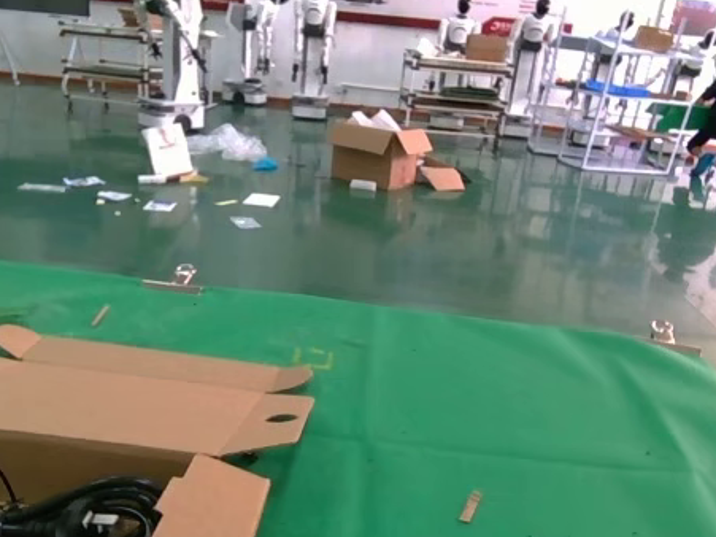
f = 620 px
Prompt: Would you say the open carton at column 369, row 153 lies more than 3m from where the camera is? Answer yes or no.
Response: yes

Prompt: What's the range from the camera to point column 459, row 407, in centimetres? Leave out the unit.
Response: 56.2

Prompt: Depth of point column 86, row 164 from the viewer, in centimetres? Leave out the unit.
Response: 420.1

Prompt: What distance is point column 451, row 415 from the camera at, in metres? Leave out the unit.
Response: 0.549

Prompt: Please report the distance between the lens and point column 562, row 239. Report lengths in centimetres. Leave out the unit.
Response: 391.2

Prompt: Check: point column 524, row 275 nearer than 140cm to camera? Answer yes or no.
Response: no

